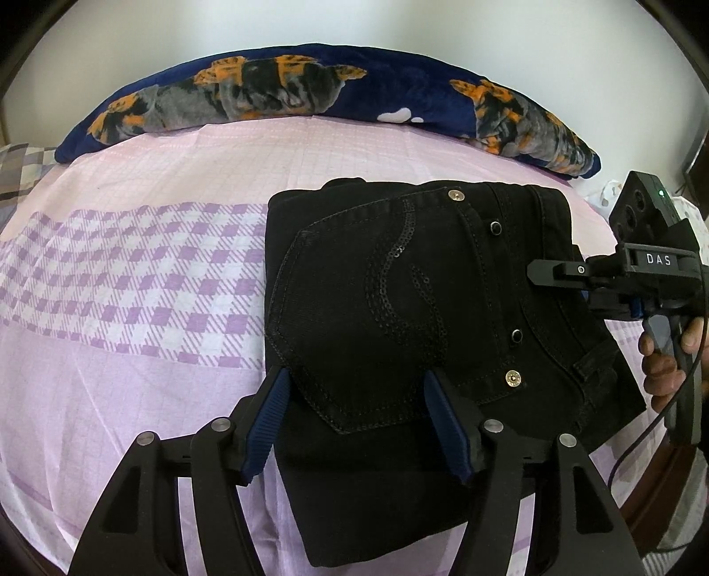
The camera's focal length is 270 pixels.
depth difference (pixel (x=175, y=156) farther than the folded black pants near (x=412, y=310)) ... 112 mm
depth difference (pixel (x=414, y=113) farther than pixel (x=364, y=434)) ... 223 mm
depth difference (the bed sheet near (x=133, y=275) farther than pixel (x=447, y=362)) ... 29 mm
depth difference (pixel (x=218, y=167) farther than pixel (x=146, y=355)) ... 109 mm
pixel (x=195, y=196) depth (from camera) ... 203 mm
